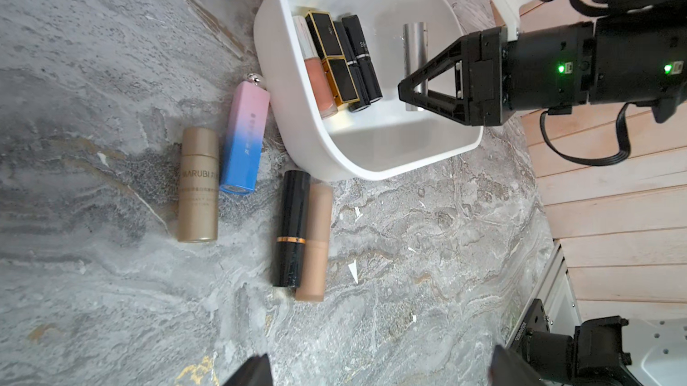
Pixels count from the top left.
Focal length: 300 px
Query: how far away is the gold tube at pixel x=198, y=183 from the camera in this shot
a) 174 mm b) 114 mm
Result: a
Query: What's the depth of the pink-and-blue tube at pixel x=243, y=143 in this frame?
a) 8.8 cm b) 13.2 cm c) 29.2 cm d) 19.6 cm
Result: d
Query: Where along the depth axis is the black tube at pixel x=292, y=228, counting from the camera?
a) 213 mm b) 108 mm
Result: a
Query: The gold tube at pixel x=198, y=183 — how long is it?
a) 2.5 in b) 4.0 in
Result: a
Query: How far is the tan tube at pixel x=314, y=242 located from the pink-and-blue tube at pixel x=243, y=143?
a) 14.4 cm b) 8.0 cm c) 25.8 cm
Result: b
